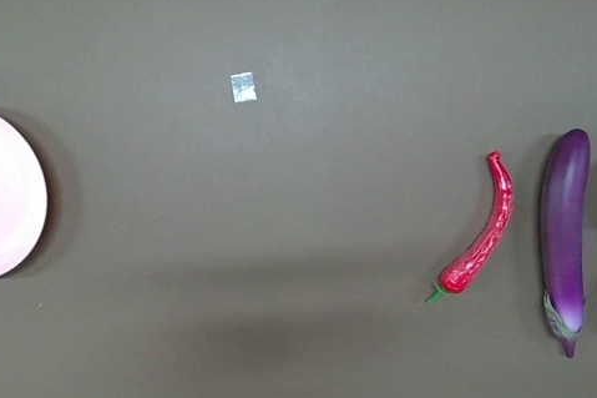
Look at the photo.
What depth would a depth sensor at the camera report for the small pale scrap?
21 inches
How long is the purple eggplant at its longest point?
9 inches
In the actual world, the purple eggplant at pixel (x=566, y=169) is how far from the small pale scrap at pixel (x=244, y=91)?
14 inches
the depth at the red chili pepper?
21 inches
